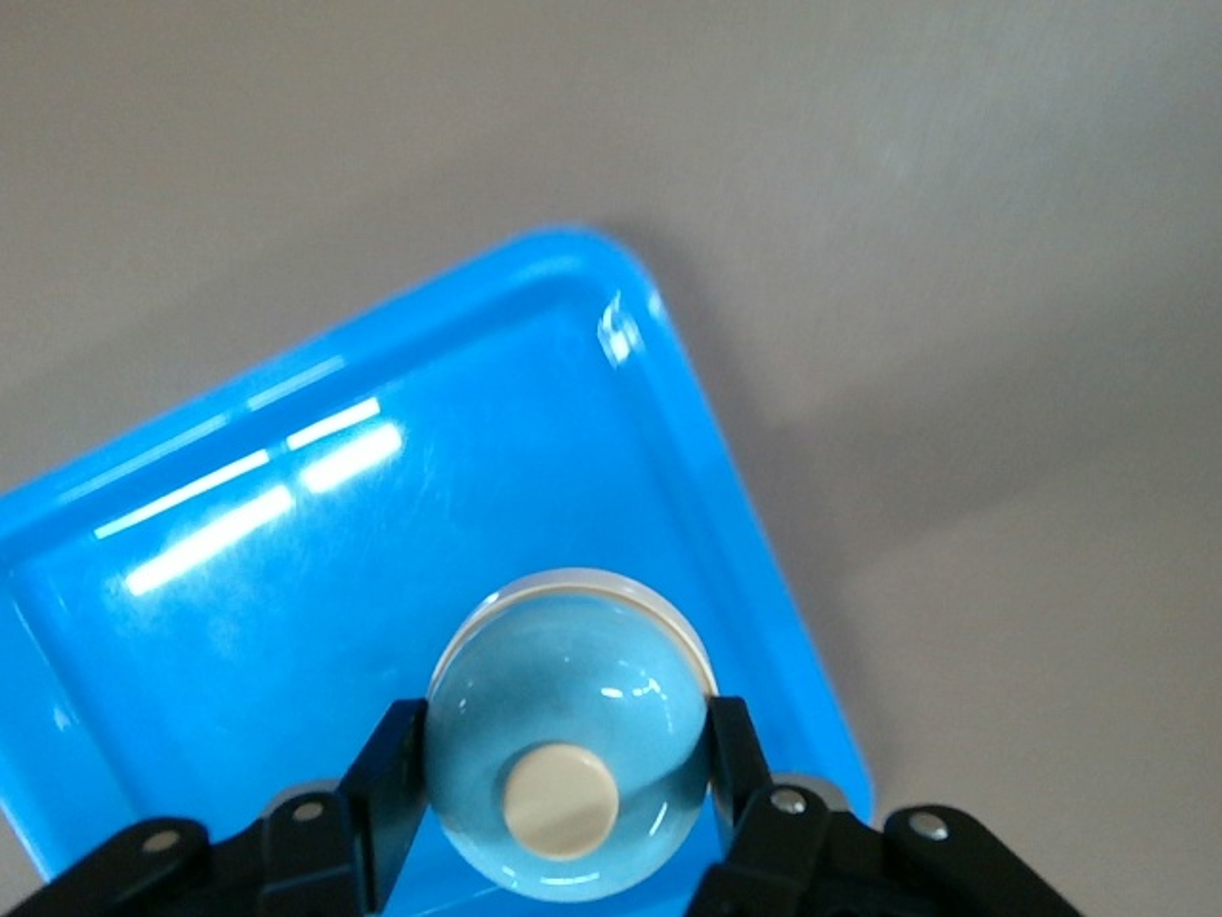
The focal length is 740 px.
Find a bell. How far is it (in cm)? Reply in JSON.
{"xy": [568, 765], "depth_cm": 12.3}
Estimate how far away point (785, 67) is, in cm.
26.5
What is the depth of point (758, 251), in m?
0.276
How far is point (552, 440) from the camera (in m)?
0.287
